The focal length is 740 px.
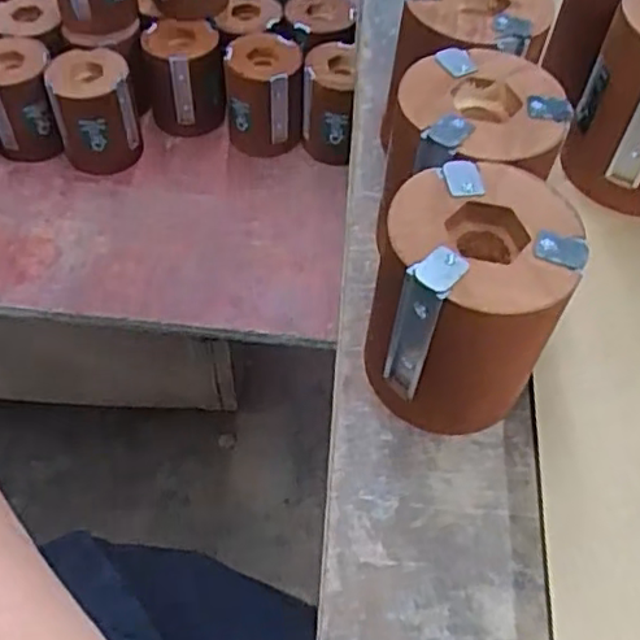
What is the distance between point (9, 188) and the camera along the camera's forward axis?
0.760m

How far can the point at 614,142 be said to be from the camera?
392 mm

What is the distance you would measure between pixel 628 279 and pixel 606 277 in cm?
1.4

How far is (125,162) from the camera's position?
79.4cm

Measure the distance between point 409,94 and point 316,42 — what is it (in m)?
0.465

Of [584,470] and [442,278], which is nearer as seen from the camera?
[442,278]

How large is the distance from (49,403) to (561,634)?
3.009 ft

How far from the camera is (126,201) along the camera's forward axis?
74.7 centimetres

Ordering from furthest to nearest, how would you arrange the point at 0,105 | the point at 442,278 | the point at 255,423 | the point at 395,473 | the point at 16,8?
the point at 255,423 > the point at 16,8 > the point at 0,105 > the point at 395,473 > the point at 442,278

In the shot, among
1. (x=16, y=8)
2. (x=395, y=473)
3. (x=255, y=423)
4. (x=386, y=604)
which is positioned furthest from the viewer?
(x=255, y=423)

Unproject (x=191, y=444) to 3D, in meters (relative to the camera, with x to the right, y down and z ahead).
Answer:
(-0.188, 0.180, 1.088)

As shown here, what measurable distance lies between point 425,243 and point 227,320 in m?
0.390

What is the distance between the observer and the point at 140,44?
29.29 inches

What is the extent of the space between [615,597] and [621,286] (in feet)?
0.512

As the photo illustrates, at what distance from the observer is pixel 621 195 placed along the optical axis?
41.1 cm

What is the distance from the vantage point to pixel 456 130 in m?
0.323

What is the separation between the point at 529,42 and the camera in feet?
1.234

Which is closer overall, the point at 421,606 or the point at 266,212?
the point at 421,606

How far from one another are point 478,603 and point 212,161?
593mm

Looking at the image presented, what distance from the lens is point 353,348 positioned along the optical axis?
0.377m

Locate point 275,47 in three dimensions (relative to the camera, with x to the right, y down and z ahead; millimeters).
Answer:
(-46, -284, 752)

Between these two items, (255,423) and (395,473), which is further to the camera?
(255,423)

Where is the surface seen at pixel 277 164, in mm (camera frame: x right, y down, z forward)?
(-47, -173, 807)
